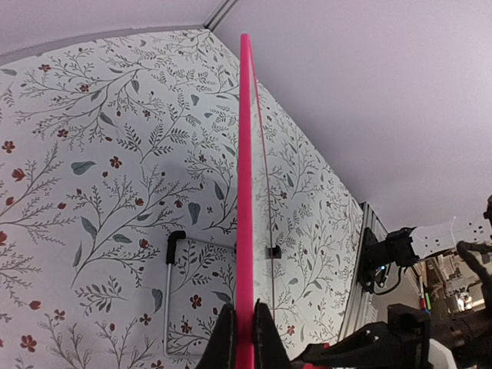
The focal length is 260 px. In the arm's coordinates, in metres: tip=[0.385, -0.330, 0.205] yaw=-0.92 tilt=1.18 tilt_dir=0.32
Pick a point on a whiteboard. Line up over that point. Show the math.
Whiteboard: pixel (245, 154)
Going straight down, the gripper lands at: (122, 322)
Gap right in the image ≈ -0.009 m (measured parallel to the ground, though from here the point appears right of the landing spot)
Gap up in the image ≈ 0.068 m
Image right, in the arm's axes = (cos(yaw), sin(yaw)) = (cos(-0.92), sin(-0.92)) = (0.606, -0.796)
Image up, in the arm's axes = (-sin(yaw), cos(yaw)) = (0.796, 0.606)
Move = gap right · image right + gap up · image up = -0.009 · (0.606, -0.796) + 0.068 · (0.796, 0.606) = (0.049, 0.048) m
New position = tip + move = (0.385, -0.330) + (0.049, 0.048) = (0.434, -0.282) m
Length of the move = √(0.049² + 0.048²) = 0.069 m
Lined up to begin with (within 0.02 m)? 0.069 ≥ 0.02, so no
